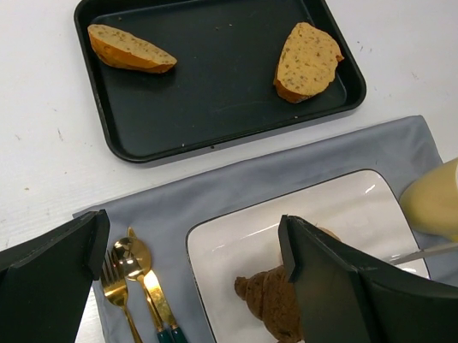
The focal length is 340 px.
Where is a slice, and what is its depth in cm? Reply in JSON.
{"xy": [118, 49], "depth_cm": 39.0}
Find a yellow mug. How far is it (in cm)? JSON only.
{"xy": [440, 203], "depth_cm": 34.6}
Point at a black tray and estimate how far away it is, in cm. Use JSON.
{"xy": [225, 26], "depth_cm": 46.6}
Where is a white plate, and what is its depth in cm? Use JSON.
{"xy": [354, 204], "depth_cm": 38.9}
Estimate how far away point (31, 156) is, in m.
0.378
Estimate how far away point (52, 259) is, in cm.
10.3
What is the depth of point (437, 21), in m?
0.522
